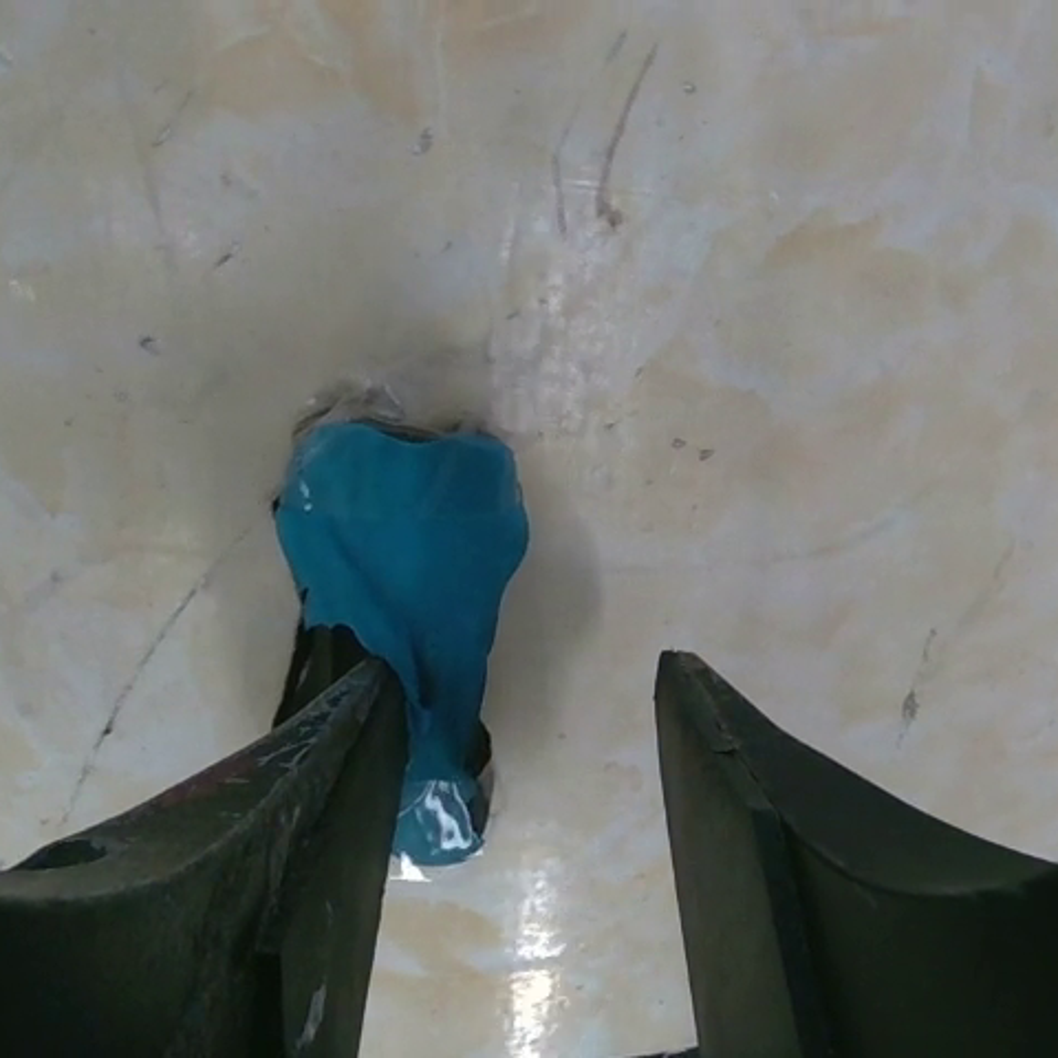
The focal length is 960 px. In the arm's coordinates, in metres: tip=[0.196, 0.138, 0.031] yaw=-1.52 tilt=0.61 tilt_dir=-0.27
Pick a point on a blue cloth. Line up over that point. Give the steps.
Blue cloth: at (404, 534)
Where the gripper would land: (505, 611)
Error right in the picture ≈ -0.019 m
Error up in the picture ≈ 0.022 m
Picture right, in the arm's axes = (cos(yaw), sin(yaw)) = (cos(-1.52), sin(-1.52)) = (0.051, -0.999)
Picture up, in the arm's axes = (-sin(yaw), cos(yaw)) = (0.999, 0.051)
Move = error right × picture right + error up × picture up = -0.019 × (0.051, -0.999) + 0.022 × (0.999, 0.051) = (0.021, 0.020) m
Goal = tip + move = (0.196, 0.138) + (0.021, 0.020) = (0.217, 0.158) m
Distance to move = √(0.021² + 0.020²) = 0.029 m
Lined up already (within 0.02 m)? 0.029 ≥ 0.02, so no
